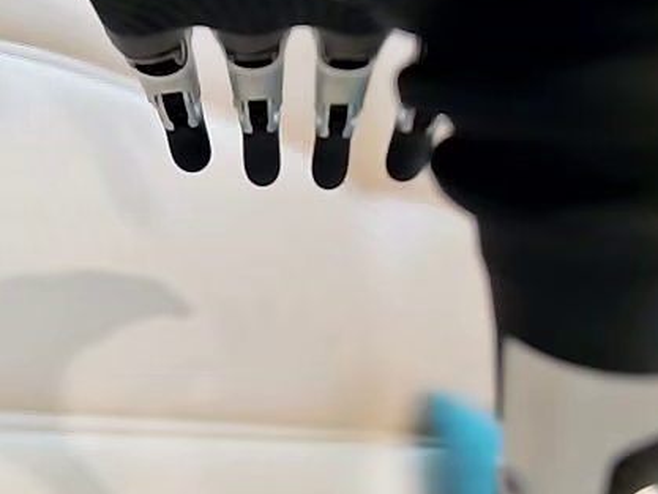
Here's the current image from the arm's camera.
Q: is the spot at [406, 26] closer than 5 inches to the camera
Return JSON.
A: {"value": true}
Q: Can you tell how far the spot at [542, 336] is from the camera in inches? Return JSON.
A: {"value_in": 3}
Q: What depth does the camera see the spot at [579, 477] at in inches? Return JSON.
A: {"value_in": 3}
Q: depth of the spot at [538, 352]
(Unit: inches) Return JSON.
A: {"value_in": 3}
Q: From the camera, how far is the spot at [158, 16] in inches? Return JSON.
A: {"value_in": 3}
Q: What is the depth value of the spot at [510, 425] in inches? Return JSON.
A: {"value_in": 3}
